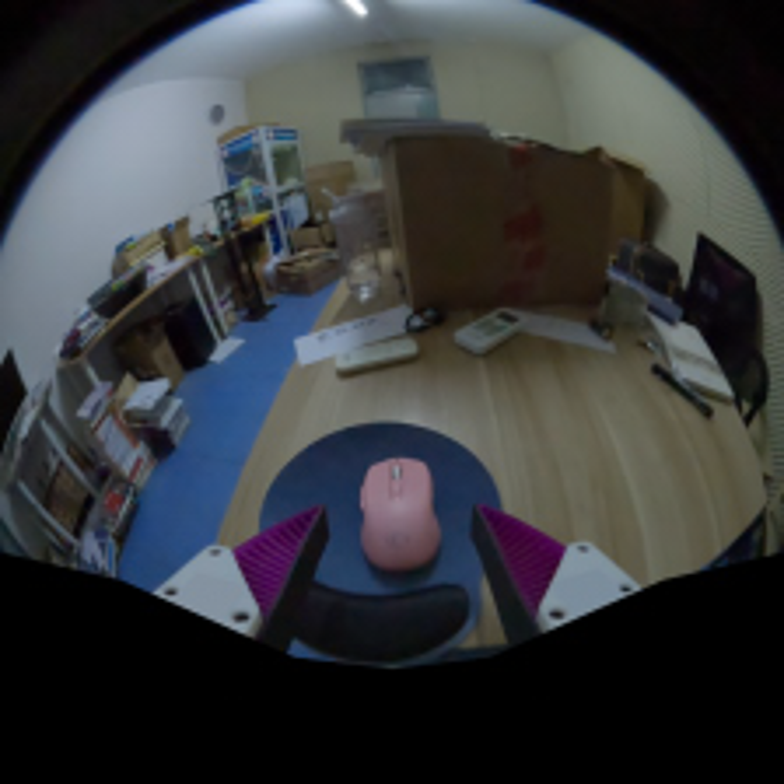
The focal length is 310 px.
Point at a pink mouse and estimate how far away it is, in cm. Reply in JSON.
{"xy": [400, 533], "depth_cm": 21.2}
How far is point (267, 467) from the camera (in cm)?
32.1
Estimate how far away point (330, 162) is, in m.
2.492
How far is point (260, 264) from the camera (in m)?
2.637
